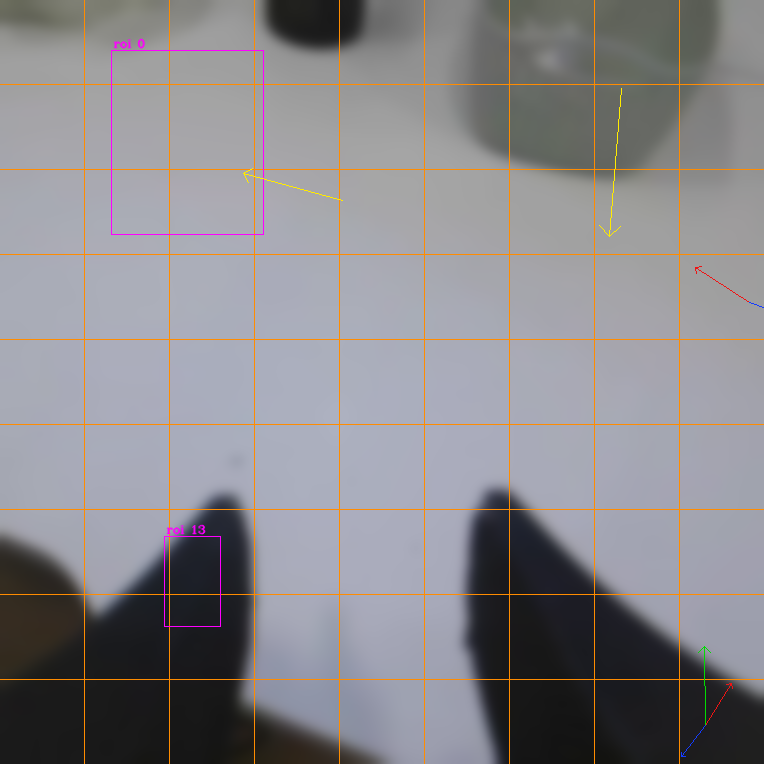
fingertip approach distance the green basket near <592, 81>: 39.9 centimetres
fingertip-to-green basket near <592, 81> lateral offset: right 15.1 centimetres
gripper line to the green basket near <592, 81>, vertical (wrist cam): up 2.5 centimetres
